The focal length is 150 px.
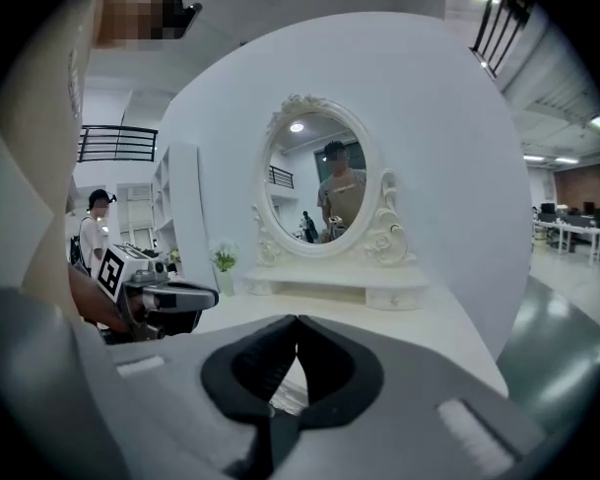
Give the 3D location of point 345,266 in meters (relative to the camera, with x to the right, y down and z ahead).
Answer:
(0.175, 0.102, 0.554)

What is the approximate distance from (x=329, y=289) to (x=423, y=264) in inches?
14.22

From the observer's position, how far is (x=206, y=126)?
3.096ft

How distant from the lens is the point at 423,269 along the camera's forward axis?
0.437 meters

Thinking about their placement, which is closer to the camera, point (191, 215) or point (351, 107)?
point (351, 107)

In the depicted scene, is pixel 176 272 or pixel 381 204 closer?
pixel 381 204

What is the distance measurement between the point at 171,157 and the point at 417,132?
4.971 feet

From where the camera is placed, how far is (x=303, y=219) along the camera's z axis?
64.9 centimetres

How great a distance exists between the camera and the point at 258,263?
75.4cm

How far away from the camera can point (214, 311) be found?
20.08 inches

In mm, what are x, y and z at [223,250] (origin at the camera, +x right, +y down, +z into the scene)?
(-342, 48, 617)

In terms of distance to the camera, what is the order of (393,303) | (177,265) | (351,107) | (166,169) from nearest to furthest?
1. (393,303)
2. (351,107)
3. (166,169)
4. (177,265)

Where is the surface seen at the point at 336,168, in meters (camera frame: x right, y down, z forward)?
(0.144, -0.285, 0.547)

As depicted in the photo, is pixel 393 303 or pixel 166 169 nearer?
pixel 393 303

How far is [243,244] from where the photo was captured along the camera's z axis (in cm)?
86.2

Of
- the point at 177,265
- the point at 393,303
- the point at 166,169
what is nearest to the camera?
the point at 393,303

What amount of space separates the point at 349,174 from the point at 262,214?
42.1cm

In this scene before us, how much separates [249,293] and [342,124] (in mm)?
815

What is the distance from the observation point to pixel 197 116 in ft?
3.325

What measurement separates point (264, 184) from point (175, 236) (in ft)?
2.683

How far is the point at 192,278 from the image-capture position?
39.05 inches

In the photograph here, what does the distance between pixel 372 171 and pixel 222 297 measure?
825 millimetres

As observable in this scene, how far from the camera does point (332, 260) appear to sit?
57.5cm
